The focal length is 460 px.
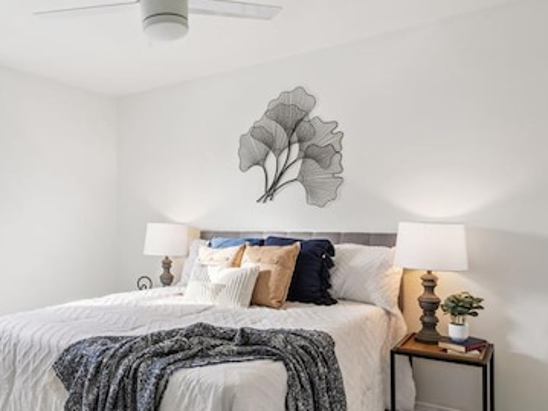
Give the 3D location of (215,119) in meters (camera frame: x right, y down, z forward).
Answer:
(-0.53, -0.75, 4.09)

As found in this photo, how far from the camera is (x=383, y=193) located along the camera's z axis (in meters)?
3.37

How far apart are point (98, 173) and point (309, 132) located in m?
2.20

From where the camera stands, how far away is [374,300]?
2965mm

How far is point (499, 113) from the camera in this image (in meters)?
3.05

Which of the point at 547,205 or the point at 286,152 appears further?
the point at 286,152

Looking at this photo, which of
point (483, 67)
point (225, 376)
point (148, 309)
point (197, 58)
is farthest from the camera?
point (197, 58)

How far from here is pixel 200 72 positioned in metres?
4.04

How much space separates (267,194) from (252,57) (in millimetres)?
1089

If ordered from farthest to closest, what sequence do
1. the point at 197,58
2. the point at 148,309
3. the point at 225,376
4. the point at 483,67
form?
the point at 197,58 → the point at 483,67 → the point at 148,309 → the point at 225,376

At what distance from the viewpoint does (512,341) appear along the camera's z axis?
116 inches

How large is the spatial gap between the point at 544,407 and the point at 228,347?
2074mm

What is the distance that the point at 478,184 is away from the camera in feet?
10.1

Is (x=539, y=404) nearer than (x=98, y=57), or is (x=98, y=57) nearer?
(x=539, y=404)

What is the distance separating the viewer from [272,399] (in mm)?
1594

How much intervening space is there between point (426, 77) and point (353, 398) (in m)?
2.12

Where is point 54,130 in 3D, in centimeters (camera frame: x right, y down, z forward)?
(-202, -69, 400)

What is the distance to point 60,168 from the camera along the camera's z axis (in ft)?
13.3

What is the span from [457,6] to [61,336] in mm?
2915

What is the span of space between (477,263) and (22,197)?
3.46 meters

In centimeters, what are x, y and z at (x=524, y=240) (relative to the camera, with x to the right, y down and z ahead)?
(142, 21, 294)

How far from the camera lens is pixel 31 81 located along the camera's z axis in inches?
150

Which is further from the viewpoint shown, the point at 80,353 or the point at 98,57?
the point at 98,57
